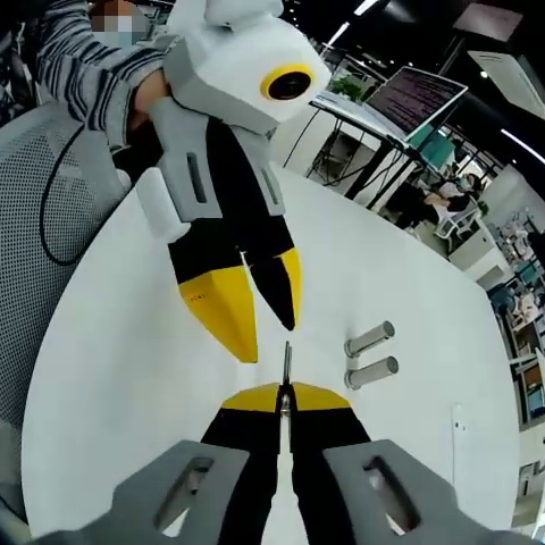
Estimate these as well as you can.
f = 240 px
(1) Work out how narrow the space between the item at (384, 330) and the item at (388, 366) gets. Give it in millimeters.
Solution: 19
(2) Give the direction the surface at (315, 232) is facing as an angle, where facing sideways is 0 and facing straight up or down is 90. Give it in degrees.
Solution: 90
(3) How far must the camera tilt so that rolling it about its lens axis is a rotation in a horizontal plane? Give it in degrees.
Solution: 43
